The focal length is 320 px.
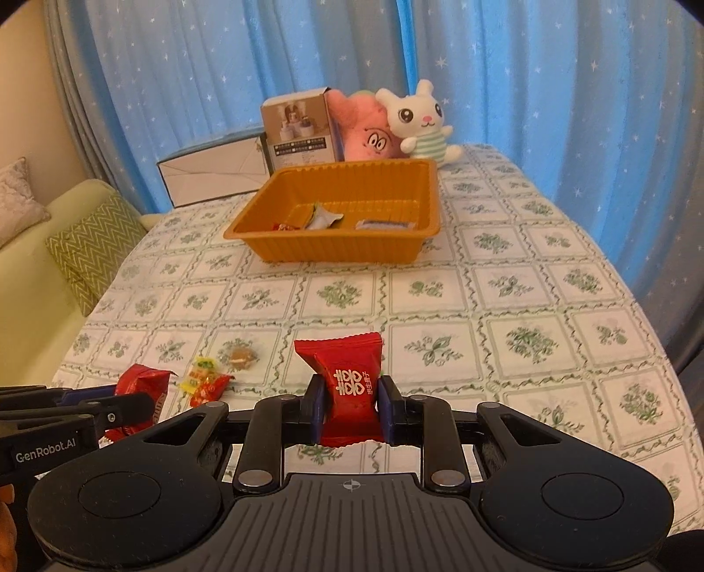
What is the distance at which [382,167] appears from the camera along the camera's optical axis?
1.629ft

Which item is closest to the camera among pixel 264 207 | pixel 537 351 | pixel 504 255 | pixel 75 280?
pixel 537 351

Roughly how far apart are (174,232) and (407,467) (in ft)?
2.008

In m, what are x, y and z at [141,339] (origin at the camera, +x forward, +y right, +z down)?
(0.383, -0.287, 0.048)

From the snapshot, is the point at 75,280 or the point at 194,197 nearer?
the point at 194,197

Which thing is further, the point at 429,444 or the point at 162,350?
the point at 162,350

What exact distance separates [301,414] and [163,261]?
55.1 cm

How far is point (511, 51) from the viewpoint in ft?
1.865

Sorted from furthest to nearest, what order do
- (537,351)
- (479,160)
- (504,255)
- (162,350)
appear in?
(479,160), (504,255), (162,350), (537,351)

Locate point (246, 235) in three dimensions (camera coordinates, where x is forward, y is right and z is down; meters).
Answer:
(0.396, -0.132, -0.087)

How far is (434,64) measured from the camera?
0.616 metres

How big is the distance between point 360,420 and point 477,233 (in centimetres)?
39.2

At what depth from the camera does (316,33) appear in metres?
0.665

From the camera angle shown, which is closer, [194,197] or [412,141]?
[412,141]

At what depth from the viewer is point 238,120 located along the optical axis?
907 mm

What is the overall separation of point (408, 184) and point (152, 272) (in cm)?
46.2

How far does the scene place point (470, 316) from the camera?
330 millimetres

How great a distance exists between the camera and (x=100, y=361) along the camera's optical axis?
1.184ft

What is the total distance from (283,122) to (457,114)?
432mm

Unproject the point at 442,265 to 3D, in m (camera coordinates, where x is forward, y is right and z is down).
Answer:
(0.397, 0.114, -0.049)

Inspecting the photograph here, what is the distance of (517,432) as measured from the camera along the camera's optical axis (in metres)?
0.075

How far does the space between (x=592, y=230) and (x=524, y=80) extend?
470 millimetres

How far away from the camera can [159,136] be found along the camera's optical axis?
105.3 cm
